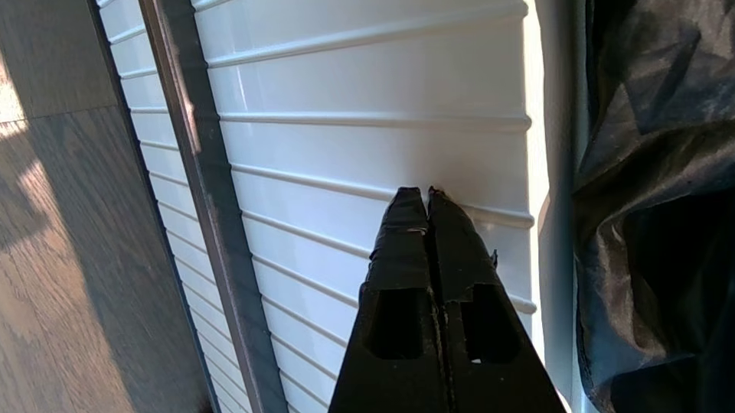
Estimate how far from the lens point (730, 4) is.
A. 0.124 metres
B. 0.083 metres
B. 0.083 metres
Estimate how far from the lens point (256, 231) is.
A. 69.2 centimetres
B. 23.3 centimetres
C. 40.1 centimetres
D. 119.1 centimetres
B. 23.3 centimetres
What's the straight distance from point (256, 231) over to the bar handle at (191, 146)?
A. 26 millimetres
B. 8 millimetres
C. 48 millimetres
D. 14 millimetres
C. 48 millimetres
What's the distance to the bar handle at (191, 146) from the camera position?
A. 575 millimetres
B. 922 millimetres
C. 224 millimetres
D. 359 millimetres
C. 224 millimetres
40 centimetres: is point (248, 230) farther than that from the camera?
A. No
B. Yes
A. No
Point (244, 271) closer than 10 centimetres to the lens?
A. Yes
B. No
B. No
